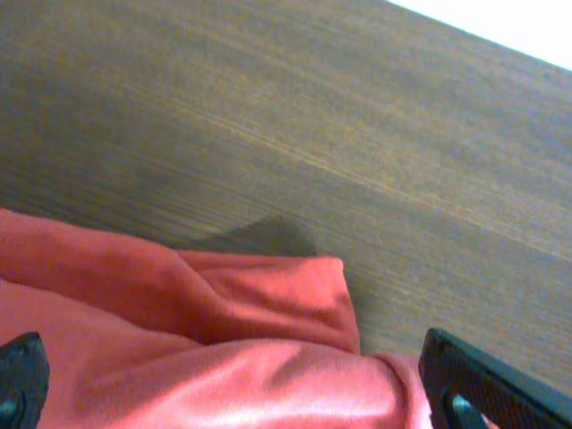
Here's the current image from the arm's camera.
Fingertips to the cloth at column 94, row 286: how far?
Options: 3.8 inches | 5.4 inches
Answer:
3.8 inches
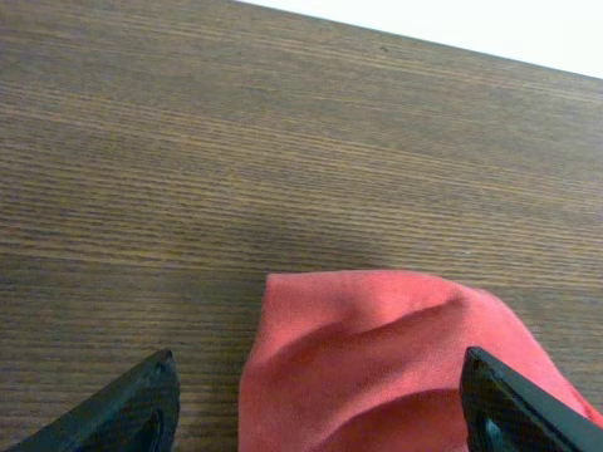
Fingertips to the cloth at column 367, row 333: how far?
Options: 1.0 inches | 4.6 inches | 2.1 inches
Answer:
2.1 inches
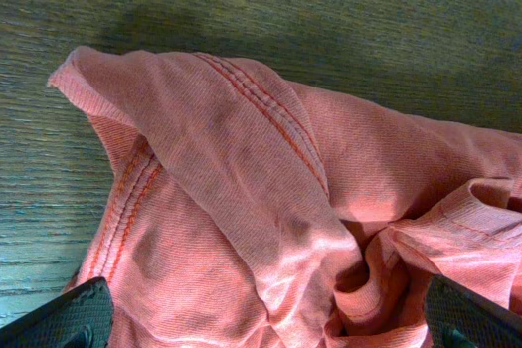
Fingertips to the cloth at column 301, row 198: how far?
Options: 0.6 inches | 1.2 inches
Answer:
1.2 inches
